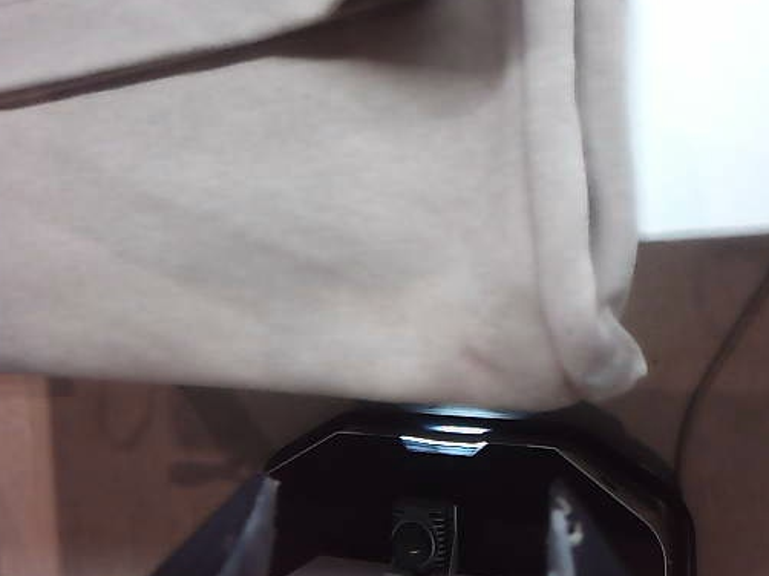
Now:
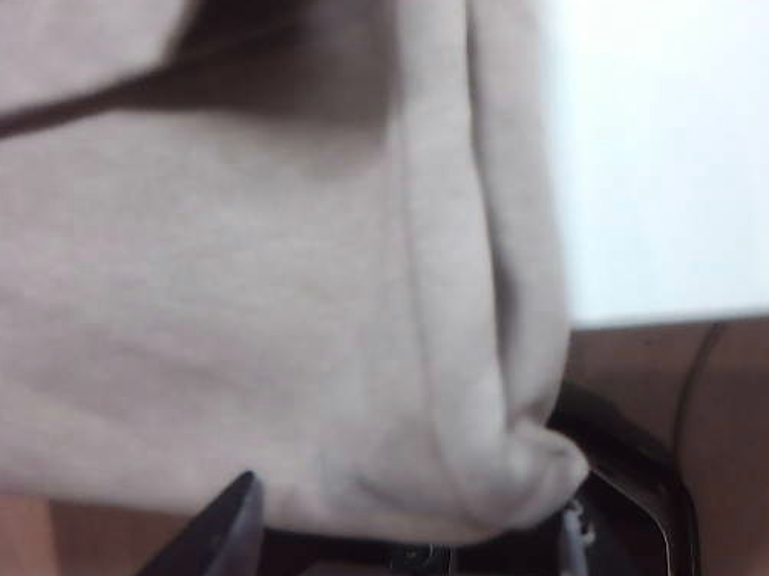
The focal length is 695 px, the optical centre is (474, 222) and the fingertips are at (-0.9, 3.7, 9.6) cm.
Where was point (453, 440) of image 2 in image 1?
[557, 303]
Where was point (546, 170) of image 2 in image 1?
[626, 111]
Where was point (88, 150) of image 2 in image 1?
[242, 88]
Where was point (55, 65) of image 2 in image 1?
[226, 16]
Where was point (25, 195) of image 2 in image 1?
[184, 123]
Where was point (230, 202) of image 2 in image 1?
[361, 132]
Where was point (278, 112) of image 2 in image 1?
[403, 63]
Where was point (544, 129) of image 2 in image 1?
[626, 79]
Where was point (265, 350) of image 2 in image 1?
[383, 250]
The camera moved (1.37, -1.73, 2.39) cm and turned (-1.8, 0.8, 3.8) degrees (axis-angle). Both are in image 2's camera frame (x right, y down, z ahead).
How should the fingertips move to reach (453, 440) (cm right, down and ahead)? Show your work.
Same point in image 1: (557, 303)
Lens distortion: small
Without the rotation = (557, 303) rotated by (1.8, -0.8, -3.8) degrees = (551, 276)
Shift in y = 276 - 440 = -164 px
Pixels from centre = 276 - 222 = 54 px
Depth = (focal length · move down - pixels from centre · move ahead) / shift = (695 · (-1.73) - 54 · 2.39) / (-164) = (-1202.35 - 129.06) / (-164) = -1331.41 / (-164) = 8.1 cm
Right of the camera = (x - centre x) · depth / focal length = (453 - 474) · 8.1 / 695 = -0.2 cm
Down from the camera = (y - centre y) · depth / focal length = (440 - 222) · 8.1 / 695 = 2.5 cm
From the fingertips = (right, down, depth) - fingertips = (-0.2, 2.5, 8.1) - (-0.9, 3.7, 9.6) = (0.7, -1.2, -1.5) cm
Between the fingers? maybe
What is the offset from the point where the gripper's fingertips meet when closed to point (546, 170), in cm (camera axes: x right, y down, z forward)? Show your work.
Same point in image 1: (626, 111)
Lens distortion: small
Without the rotation = (626, 111) rotated by (1.8, -0.8, -3.8) degrees = (608, 79)
Shift in y = 79 - 170 = -91 px
Pixels from centre = 79 - 222 = -143 px
Depth = (focal length · move down - pixels from centre · move ahead) / shift = (695 · (-1.73) - (-143) · 2.39) / (-91) = (-1202.35 - (-341.77)) / (-91) = -860.58 / (-91) = 9.5 cm
Right of the camera = (x - centre x) · depth / focal length = (546 - 474) · 9.5 / 695 = 1.0 cm
Down from the camera = (y - centre y) · depth / focal length = (170 - 222) · 9.5 / 695 = -0.7 cm
From the fingertips = (right, down, depth) - fingertips = (1.0, -0.7, 9.5) - (-0.9, 3.7, 9.6) = (1.9, -4.4, -0.1) cm
Between the fingers? no
